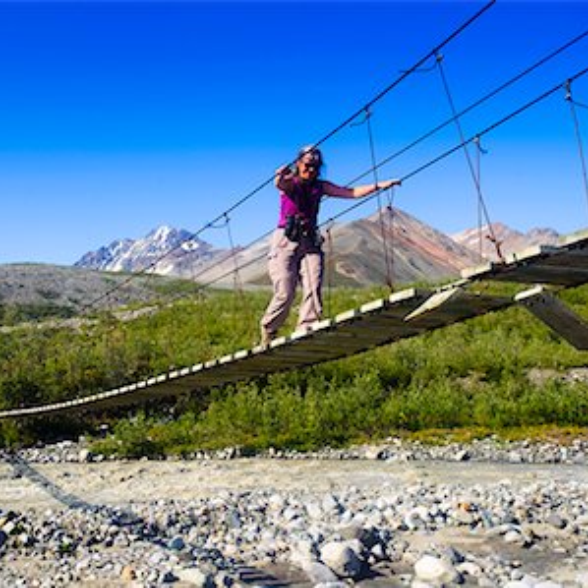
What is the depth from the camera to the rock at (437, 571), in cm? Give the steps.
Edge pixels: (413, 565), (460, 578)
Actual span across the view: about 35.8 cm
Span in the image = sqrt((460 - 413)^2 + (578 - 565)^2) = 49 px
Focal length: about 820 px
Distance from the camera = focal length * actual span / span in the image = 820 * 35.8 / 49 = 599.1 cm
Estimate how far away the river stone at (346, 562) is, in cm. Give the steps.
Edge pixels: (324, 543), (361, 577)
Actual span across the view: about 38.1 cm
Span in the image = sqrt((361 - 324)^2 + (577 - 543)^2) = 50 px
Distance from the camera = focal length * actual span / span in the image = 820 * 38.1 / 50 = 624.8 cm
